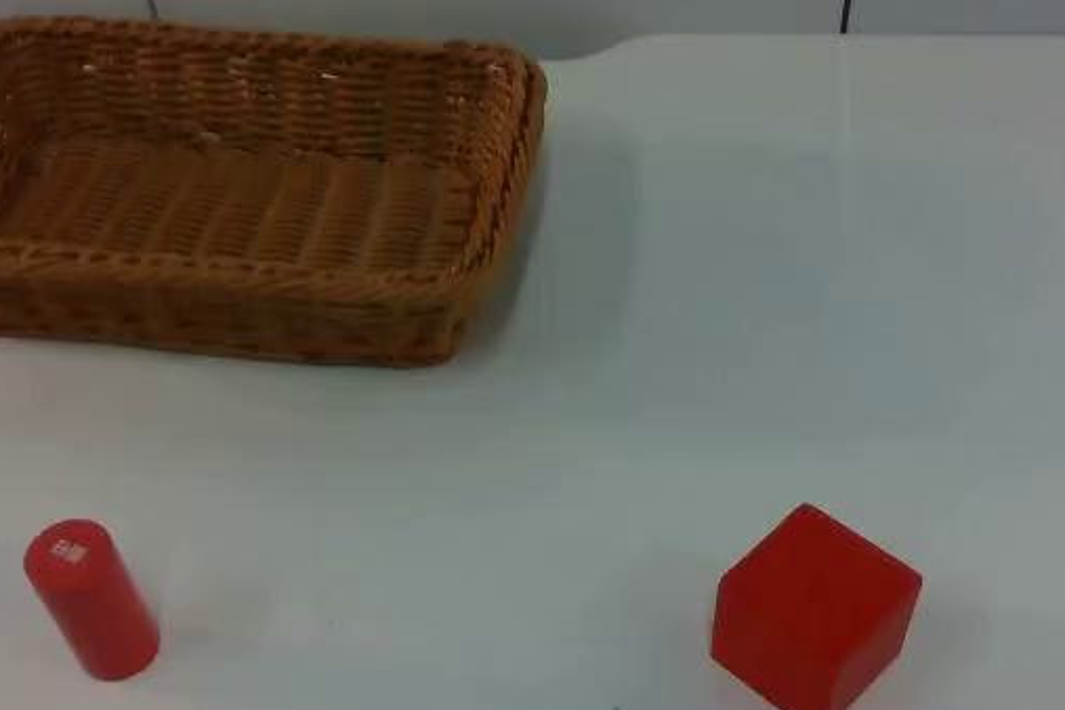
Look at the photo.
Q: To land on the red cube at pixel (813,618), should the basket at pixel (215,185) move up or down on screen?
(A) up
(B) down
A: B
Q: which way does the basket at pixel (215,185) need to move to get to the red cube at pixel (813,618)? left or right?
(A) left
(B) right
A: B
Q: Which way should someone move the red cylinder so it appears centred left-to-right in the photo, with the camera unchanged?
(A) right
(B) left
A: A
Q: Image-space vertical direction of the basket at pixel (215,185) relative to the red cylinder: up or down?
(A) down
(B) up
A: B
